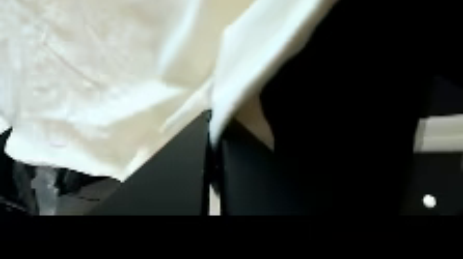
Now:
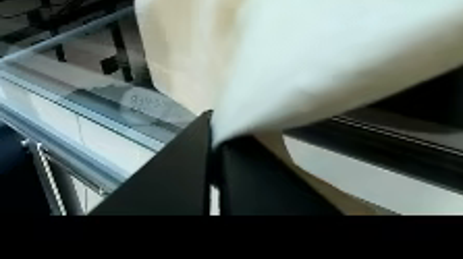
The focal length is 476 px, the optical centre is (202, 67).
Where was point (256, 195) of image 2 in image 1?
on the gripper
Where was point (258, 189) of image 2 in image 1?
on the gripper
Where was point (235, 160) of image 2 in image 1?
on the gripper
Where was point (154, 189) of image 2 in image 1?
on the gripper
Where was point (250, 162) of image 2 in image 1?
on the gripper
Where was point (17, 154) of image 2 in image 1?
out of view
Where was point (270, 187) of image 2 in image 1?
on the gripper
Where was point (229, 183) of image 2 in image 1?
on the gripper
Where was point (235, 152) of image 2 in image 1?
on the gripper
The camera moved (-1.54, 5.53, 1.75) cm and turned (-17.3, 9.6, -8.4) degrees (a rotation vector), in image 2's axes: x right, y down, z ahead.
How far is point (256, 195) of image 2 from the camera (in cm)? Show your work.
In image 1: it moves with the camera, so can't triangulate
Estimated depth ≈ 10.5 cm
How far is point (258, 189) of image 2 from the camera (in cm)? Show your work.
In image 1: it moves with the camera, so can't triangulate
Estimated depth ≈ 10.8 cm
